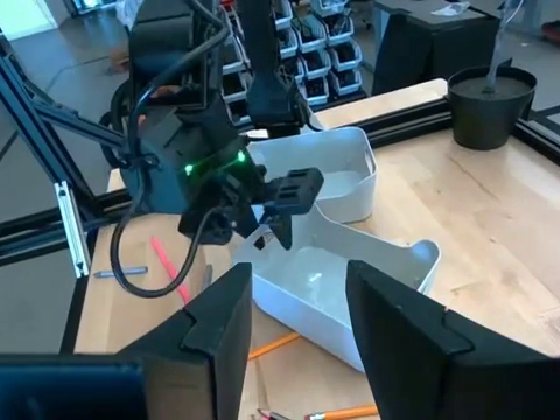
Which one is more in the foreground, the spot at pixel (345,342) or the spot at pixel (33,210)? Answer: The spot at pixel (345,342) is closer to the camera.
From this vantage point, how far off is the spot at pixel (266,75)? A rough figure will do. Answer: Depth: 55 cm.
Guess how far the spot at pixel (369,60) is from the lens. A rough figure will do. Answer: Looks like 258 cm.
